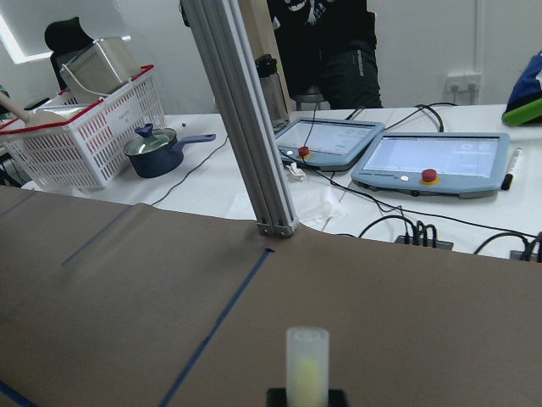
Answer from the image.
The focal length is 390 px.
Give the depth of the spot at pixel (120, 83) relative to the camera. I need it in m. 1.334 metres.
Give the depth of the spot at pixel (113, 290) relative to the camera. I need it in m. 0.655 metres.
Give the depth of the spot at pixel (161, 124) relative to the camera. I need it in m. 1.490 metres.
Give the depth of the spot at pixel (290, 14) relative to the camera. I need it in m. 1.484 metres.
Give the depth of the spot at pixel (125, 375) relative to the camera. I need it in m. 0.506 metres.
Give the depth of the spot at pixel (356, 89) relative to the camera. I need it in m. 1.378 metres.
